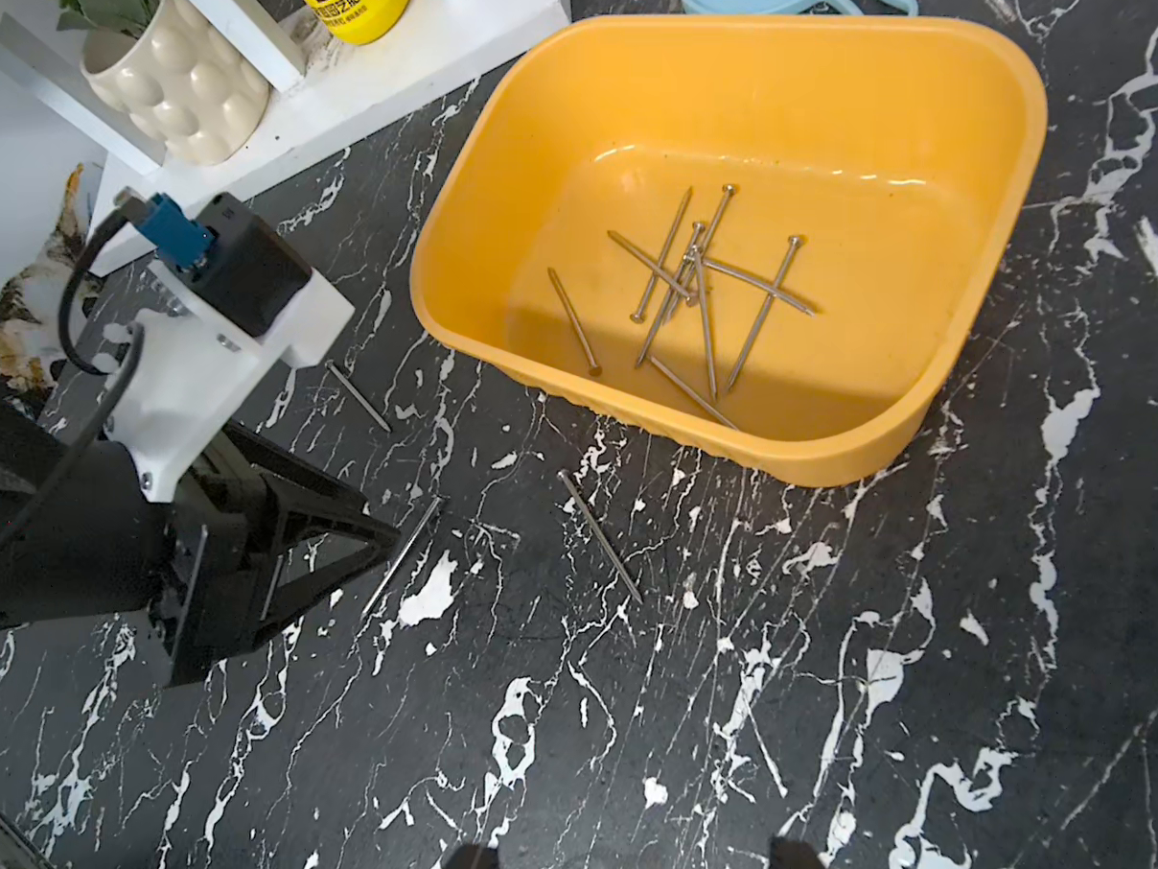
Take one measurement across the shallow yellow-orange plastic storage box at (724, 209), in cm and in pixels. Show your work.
True size: about 17.0 cm
Endpoints: (641, 428), (799, 15)
Apparent size = sqrt((799 - 641)^2 + (428 - 15)^2) = 442 px
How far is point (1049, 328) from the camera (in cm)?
25.2
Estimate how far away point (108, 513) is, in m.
0.214
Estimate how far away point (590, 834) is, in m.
0.267
